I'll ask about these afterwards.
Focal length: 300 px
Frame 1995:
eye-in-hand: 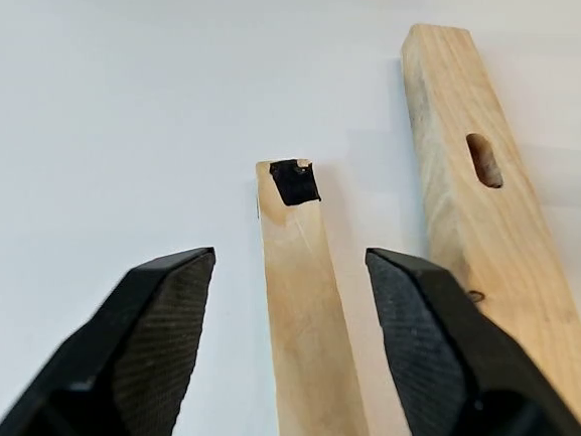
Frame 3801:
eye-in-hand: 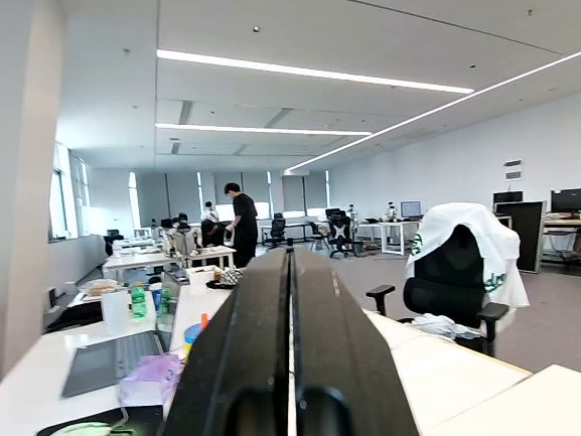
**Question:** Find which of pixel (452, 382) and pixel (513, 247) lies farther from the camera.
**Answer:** pixel (513, 247)

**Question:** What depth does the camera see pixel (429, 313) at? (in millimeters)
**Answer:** 1678 millimeters

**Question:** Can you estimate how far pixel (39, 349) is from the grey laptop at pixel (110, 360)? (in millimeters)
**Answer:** 345 millimeters

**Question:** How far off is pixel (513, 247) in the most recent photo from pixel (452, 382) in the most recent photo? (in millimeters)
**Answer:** 1144 millimeters

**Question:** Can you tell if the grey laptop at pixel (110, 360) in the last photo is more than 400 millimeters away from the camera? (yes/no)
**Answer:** yes

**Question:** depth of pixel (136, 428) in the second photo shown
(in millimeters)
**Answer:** 583 millimeters

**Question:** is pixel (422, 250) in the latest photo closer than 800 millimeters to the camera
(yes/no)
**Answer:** no

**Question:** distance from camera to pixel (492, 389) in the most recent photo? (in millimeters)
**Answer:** 627 millimeters

